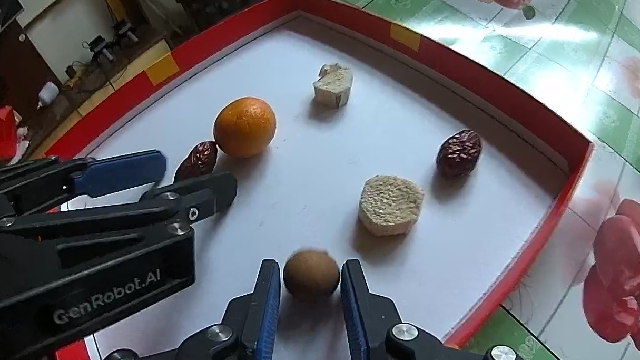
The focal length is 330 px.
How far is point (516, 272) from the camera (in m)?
0.10
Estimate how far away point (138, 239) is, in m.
0.08
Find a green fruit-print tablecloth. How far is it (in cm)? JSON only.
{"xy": [565, 36], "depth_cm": 20.2}
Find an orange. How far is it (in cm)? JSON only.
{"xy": [245, 126], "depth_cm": 15.8}
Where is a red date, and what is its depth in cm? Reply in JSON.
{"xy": [197, 158], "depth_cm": 16.1}
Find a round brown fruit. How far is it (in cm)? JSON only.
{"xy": [311, 273], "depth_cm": 11.6}
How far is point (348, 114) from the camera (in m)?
0.19
